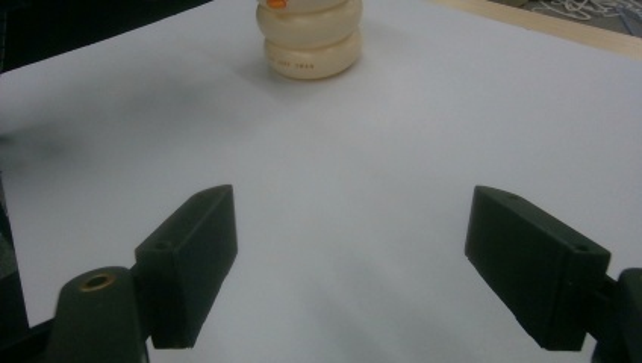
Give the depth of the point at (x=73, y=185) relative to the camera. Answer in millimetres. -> 261 mm
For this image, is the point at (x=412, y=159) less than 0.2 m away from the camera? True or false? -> false
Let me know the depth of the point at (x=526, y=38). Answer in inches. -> 13.8 in
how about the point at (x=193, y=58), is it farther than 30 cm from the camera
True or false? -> true
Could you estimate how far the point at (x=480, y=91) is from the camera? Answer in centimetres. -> 29.6 cm
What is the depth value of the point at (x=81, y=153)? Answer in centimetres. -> 28.6 cm
